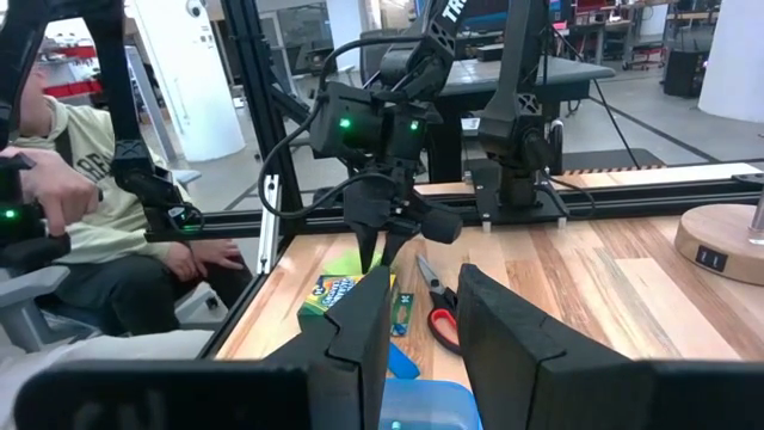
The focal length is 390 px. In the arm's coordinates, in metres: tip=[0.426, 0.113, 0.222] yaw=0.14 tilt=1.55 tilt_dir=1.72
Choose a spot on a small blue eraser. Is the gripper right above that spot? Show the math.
Small blue eraser: at (401, 366)
Going straight down, the gripper lands: below the picture
Offset right in the picture ≈ -0.024 m
Offset up in the picture ≈ 0.193 m
Picture right, in the arm's axes = (cos(yaw), sin(yaw)) = (cos(0.14), sin(0.14)) = (0.990, 0.140)
Picture up, in the arm's axes = (-sin(yaw), cos(yaw)) = (-0.140, 0.990)
Move = offset right × picture right + offset up × picture up = -0.024 × (0.990, 0.140) + 0.193 × (-0.140, 0.990) = (-0.051, 0.188) m
Goal = tip + move = (0.426, 0.113) + (-0.051, 0.188) = (0.375, 0.301) m
Length of the move = √((-0.051)² + 0.188²) = 0.195 m
Lined up (within 0.02 m)? 0.195 ≥ 0.02, so no
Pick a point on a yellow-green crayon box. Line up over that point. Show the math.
Yellow-green crayon box: at (332, 287)
Going straight down, the gripper lands: below the picture
Offset right in the picture ≈ -0.097 m
Offset up in the picture ≈ 0.293 m
Picture right, in the arm's axes = (cos(yaw), sin(yaw)) = (cos(0.14), sin(0.14)) = (0.990, 0.140)
Picture up, in the arm's axes = (-sin(yaw), cos(yaw)) = (-0.140, 0.990)
Move = offset right × picture right + offset up × picture up = -0.097 × (0.990, 0.140) + 0.293 × (-0.140, 0.990) = (-0.137, 0.276) m
Goal = tip + move = (0.426, 0.113) + (-0.137, 0.276) = (0.289, 0.389) m
Length of the move = √((-0.137)² + 0.276²) = 0.308 m
Lined up before moving (within 0.02 m)? 0.308 ≥ 0.02, so no
